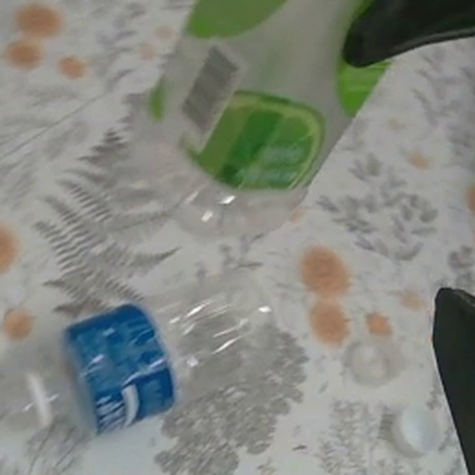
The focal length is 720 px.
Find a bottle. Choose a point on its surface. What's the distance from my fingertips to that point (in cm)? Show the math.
Where the fingertips would meet: pixel (208, 301), depth: about 14.9 cm
Bottle: pixel (138, 360), depth: about 38.7 cm
Forward = object depth - fingertip depth = 38.7 - 14.9 = 23.8 cm
Right of the fingertips: about -3.6 cm
Down from the fingertips: about 6.2 cm
Distance = sqrt(forward^2 + right^2 + down^2) = sqrt(23.8^2 + (-3.6)^2 + 6.2^2) = 24.9 cm
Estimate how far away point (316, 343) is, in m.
0.492
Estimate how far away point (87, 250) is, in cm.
48.5
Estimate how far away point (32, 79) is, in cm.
55.2
